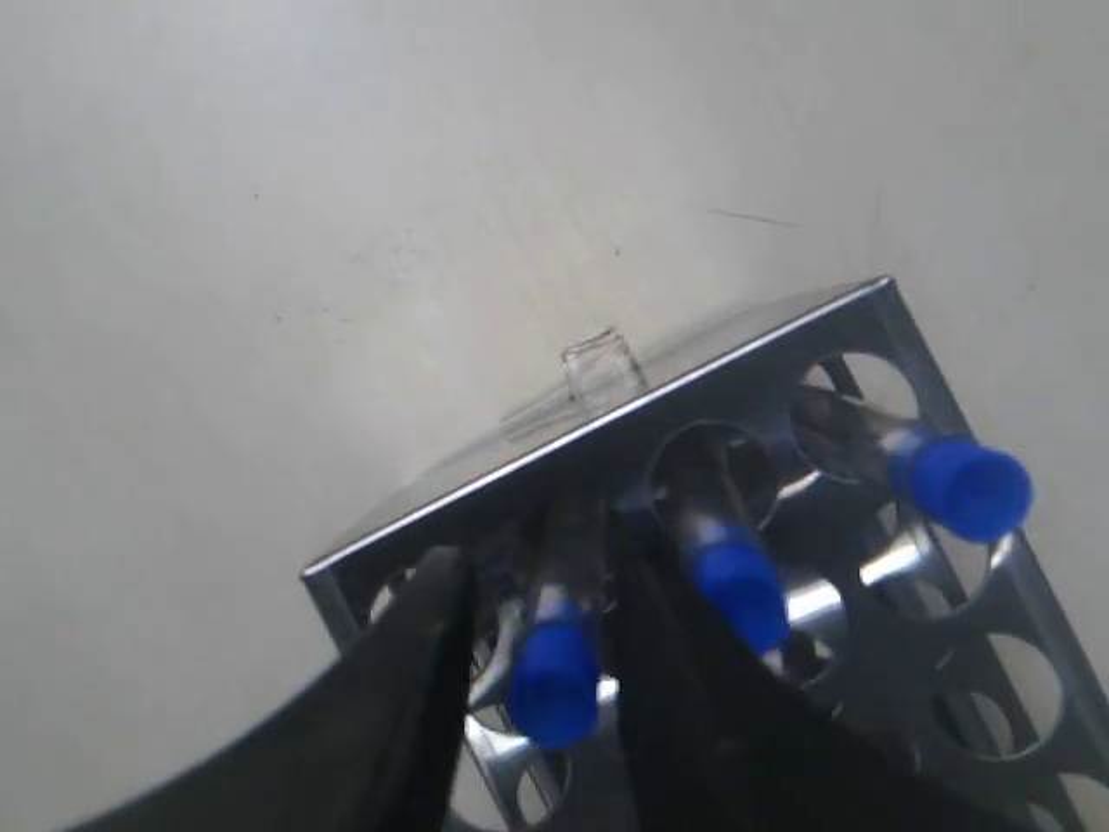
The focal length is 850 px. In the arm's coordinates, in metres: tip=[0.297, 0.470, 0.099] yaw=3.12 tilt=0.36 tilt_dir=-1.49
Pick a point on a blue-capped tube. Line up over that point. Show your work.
Blue-capped tube: pixel (967, 486)
Where the gripper would land: (548, 606)
Gap right in the image ≈ 0.052 m
Gap up in the image ≈ 0.020 m
Image right, in the arm's axes = (cos(yaw), sin(yaw)) = (cos(3.12), sin(3.12)) = (-1.000, 0.022)
Image up, in the arm's axes = (-sin(yaw), cos(yaw)) = (-0.022, -1.000)
Move = gap right · image right + gap up · image up = 0.052 · (-1.000, 0.022) + 0.020 · (-0.022, -1.000) = (-0.052, -0.019) m
New position = tip + move = (0.297, 0.470) + (-0.052, -0.019) = (0.245, 0.451) m
Distance to move = √((-0.052)² + (-0.019)²) = 0.055 m
Lined up before the move (within 0.02 m)? 0.055 ≥ 0.02, so no
